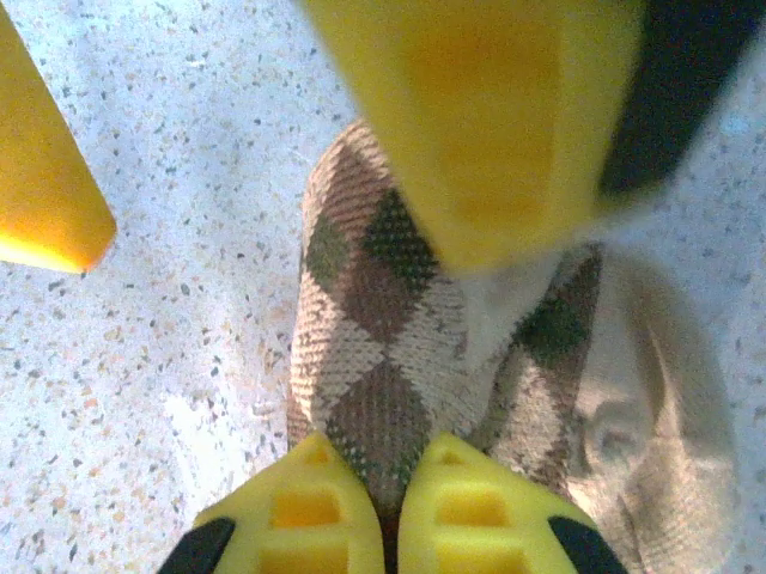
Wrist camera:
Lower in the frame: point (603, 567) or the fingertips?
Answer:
Point (603, 567) is lower in the frame.
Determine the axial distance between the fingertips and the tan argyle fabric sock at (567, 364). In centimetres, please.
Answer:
Roughly 2.9 centimetres ahead of the tips.
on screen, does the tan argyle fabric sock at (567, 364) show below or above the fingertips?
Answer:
In the camera image, the tan argyle fabric sock at (567, 364) is above the fingertips.
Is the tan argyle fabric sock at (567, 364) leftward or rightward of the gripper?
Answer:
I'm going with right.
